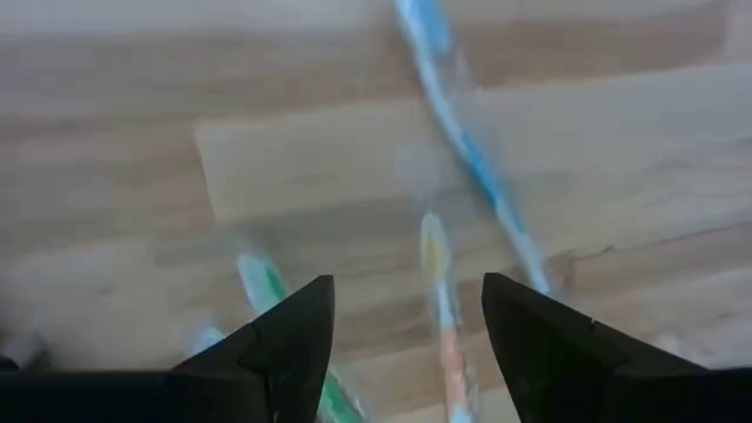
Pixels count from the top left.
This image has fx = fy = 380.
- Find: distance between gripper tips and the toothbrush seen at x=424, y=24. Use metres.
- Around 0.108 m.
